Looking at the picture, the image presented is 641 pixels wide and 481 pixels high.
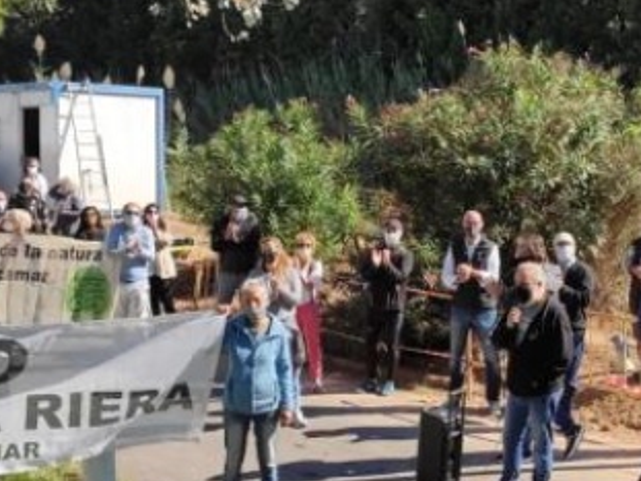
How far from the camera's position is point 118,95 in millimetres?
23810

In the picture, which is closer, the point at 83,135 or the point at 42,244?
the point at 42,244

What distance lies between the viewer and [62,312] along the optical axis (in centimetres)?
1322

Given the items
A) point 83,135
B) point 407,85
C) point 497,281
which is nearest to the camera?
point 497,281

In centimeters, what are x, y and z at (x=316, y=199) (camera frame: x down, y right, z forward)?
(-54, -4, 1553)

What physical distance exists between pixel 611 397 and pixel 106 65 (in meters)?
41.9

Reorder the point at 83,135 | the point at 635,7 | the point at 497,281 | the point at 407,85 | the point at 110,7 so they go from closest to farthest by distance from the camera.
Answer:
the point at 497,281, the point at 83,135, the point at 635,7, the point at 407,85, the point at 110,7

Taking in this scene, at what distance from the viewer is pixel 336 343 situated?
13.5m

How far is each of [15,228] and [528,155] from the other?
18.9 ft

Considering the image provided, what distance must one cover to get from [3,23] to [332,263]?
158 ft

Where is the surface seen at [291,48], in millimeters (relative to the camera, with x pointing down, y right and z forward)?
(-6679, -967, 41604)

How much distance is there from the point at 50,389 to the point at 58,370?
0.40 ft

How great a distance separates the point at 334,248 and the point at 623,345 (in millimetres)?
4757

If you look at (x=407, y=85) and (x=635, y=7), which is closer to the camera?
(x=635, y=7)

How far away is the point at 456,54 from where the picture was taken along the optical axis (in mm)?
34326

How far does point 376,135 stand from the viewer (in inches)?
574

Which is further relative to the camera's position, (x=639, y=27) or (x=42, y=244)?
(x=639, y=27)

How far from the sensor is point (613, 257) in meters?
14.7

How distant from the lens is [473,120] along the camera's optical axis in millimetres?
13786

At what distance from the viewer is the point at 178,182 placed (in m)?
17.8

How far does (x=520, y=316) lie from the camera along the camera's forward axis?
7.73 metres

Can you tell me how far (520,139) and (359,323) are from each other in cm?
282

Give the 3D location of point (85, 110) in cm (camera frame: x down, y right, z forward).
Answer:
(-244, -434, 2305)
